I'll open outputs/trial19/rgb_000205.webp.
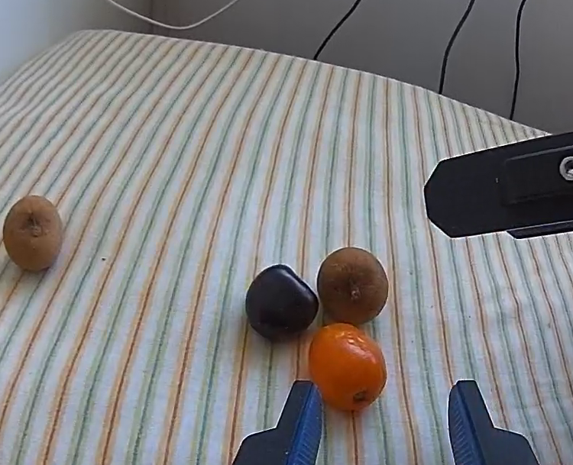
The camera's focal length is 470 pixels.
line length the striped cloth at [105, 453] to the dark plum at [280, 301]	7 cm
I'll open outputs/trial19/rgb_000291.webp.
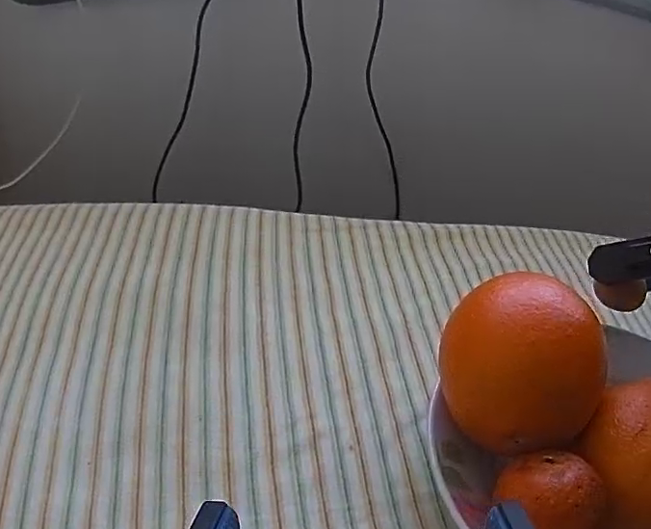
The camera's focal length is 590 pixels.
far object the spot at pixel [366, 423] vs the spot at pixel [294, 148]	the spot at pixel [294, 148]
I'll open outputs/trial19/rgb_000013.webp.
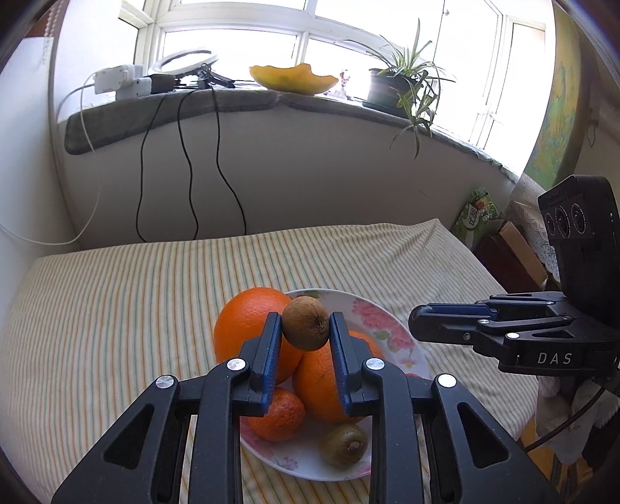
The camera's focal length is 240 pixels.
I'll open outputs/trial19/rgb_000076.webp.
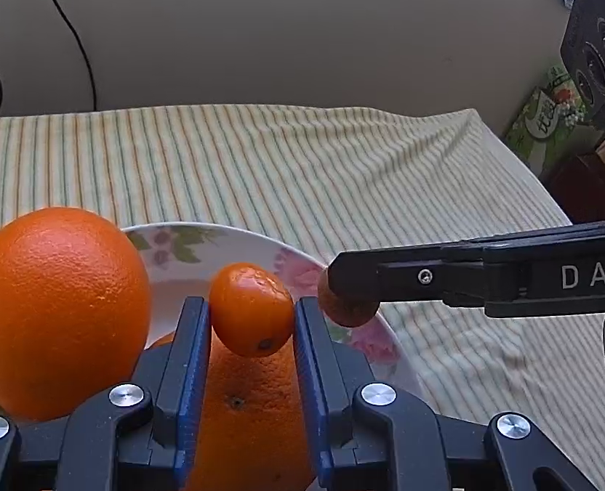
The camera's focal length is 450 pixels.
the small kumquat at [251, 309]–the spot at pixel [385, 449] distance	5 cm
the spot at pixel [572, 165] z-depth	73 cm
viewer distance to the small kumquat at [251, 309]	11 cm
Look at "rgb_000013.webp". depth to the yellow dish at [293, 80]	34 cm
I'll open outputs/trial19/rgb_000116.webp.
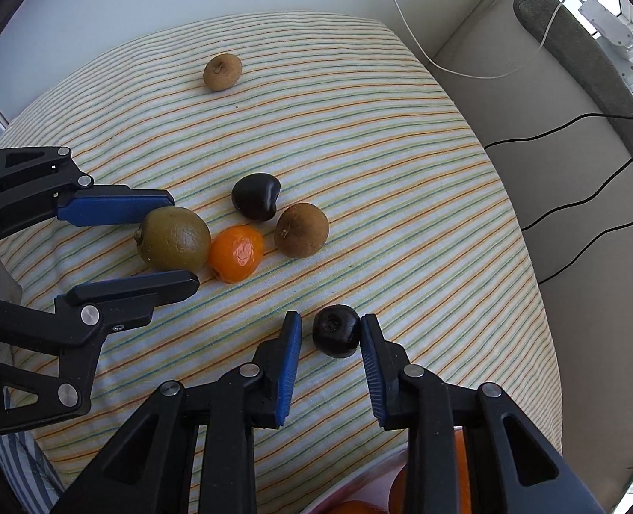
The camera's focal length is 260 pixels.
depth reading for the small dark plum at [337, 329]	11 cm
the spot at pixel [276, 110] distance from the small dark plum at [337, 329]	14 cm
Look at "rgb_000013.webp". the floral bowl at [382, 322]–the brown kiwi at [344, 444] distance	13 cm
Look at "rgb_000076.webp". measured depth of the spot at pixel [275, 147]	32 cm
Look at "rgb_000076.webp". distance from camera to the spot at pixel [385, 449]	7 cm
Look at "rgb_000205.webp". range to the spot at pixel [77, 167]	20 cm
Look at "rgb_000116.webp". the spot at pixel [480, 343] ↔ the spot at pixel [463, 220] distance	9 cm
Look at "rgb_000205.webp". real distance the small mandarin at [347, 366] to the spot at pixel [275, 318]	3 cm
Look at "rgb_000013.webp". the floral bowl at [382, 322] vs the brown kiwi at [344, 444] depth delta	11 cm
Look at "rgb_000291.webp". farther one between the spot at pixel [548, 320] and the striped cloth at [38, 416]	the striped cloth at [38, 416]
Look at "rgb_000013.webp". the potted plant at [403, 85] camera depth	38 cm
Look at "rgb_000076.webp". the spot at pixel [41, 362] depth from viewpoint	11 cm
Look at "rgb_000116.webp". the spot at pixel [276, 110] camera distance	15 cm
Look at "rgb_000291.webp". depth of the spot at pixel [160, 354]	27 cm
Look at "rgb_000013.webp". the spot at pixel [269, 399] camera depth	7 cm
